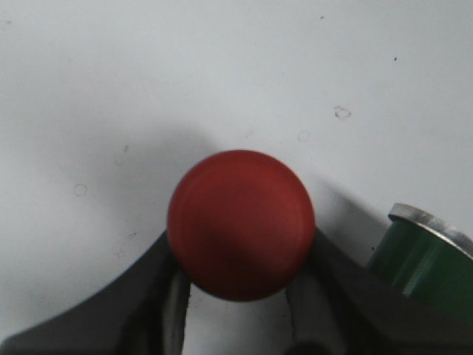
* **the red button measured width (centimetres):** 4
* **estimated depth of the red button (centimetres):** 9
